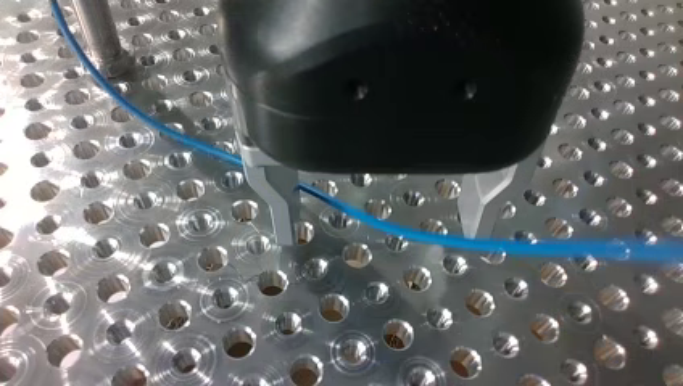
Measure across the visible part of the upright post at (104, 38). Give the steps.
Physical span ≈ 1.2 cm
Edges: (87, 46), (116, 33)
Span in pixels = √((116 - 87)² + (46 - 33)²) = 32 px
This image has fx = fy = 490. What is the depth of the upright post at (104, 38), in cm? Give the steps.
Depth = focal length · physical span / span in pixels = 490 · 1.2 / 32 = 18.4 cm
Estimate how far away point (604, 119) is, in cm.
20.9
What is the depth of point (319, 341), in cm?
13.8
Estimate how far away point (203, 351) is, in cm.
13.3
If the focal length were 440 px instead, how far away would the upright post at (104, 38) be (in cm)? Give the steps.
Depth = focal length · physical span / span in pixels = 440 · 1.2 / 32 = 16.5 cm
